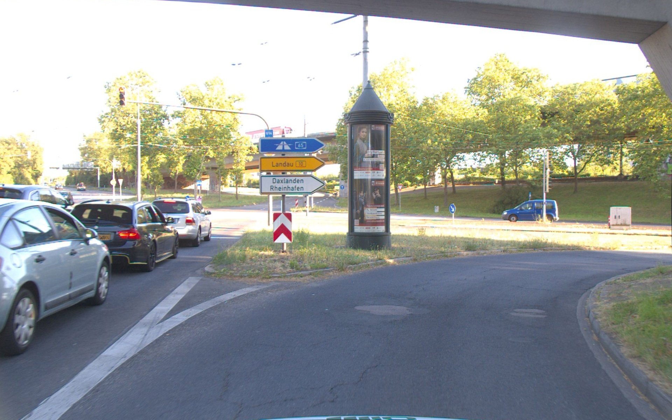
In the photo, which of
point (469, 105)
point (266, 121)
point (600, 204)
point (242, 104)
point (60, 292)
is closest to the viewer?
point (60, 292)

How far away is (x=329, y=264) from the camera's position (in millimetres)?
13834

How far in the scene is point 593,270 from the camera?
644 inches

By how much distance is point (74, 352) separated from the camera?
598 cm

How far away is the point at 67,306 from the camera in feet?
21.8

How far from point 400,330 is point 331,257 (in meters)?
6.96

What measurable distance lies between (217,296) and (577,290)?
7564 mm

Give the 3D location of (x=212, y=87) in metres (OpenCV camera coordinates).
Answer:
(-17.30, -15.25, 76.07)

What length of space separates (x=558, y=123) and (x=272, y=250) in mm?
56049

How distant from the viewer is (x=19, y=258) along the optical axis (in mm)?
5569

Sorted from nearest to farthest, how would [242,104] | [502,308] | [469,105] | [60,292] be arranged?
[60,292]
[502,308]
[469,105]
[242,104]

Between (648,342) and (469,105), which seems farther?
(469,105)

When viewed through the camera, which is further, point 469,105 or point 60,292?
point 469,105

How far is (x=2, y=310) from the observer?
520cm

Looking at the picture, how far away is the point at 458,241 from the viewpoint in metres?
22.8

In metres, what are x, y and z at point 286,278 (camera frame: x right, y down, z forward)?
(-1.13, 1.40, 11.54)

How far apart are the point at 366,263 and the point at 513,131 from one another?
50155 mm

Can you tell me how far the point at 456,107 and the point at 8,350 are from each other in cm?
6220

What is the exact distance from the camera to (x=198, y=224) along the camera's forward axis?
18.0m

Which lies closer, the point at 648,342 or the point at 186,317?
the point at 648,342

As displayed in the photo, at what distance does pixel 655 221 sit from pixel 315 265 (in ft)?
170

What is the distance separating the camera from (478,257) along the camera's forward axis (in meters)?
19.1

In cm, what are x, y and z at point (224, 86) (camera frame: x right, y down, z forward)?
(-1630, -1587, 7846)
